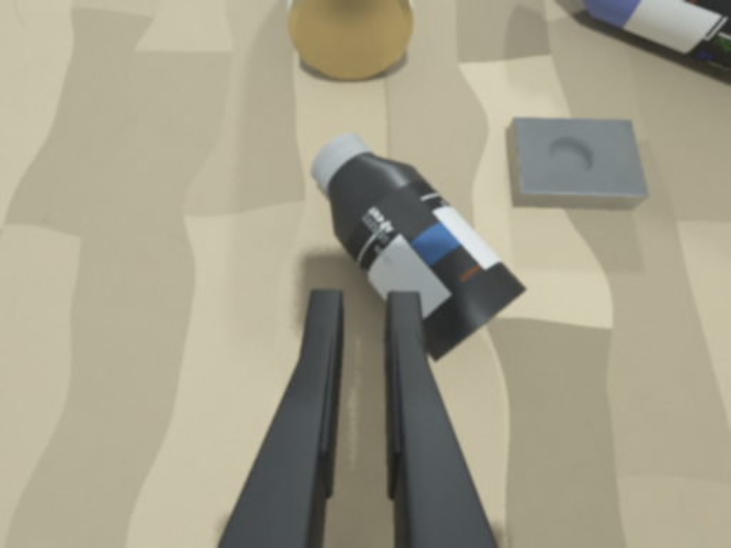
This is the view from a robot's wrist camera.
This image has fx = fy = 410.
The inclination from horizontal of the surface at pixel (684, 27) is 80 degrees.
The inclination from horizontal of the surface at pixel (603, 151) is 0 degrees.
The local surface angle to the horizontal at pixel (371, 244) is 50 degrees.
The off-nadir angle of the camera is 20 degrees.
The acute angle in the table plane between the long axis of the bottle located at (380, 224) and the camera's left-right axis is 54 degrees.
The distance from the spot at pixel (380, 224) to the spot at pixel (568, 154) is 0.121 m.
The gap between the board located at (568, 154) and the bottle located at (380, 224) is 0.042 m.
